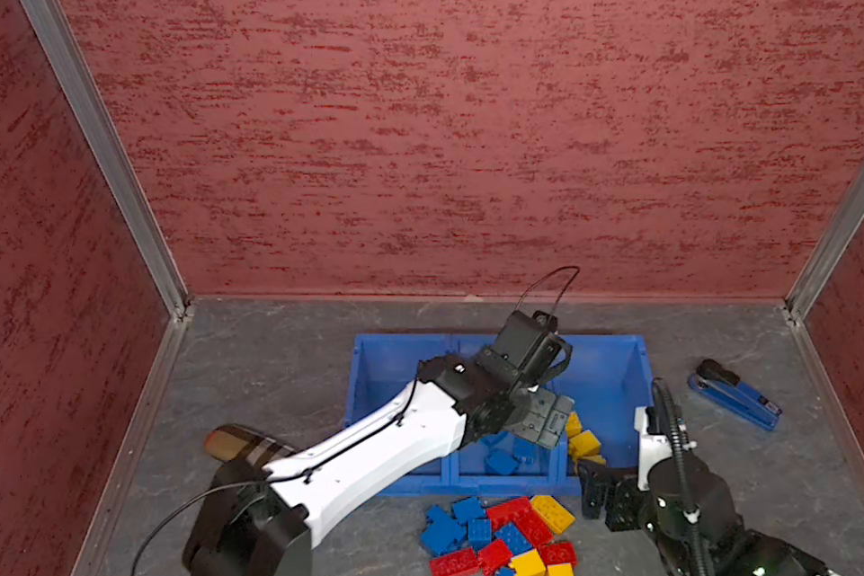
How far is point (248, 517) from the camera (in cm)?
53.1
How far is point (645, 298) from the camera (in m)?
1.271
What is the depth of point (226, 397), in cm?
109.9
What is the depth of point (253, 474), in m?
0.499
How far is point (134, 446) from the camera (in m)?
1.088
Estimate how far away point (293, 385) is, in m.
1.118
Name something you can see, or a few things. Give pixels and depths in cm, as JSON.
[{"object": "blue black stapler", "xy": [720, 386], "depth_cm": 107.2}]
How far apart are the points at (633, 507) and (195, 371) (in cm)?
79.6
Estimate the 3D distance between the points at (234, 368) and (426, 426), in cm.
68.4
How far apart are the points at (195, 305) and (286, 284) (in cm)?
18.4
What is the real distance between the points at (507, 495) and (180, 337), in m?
0.687
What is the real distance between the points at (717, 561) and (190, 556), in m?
0.457
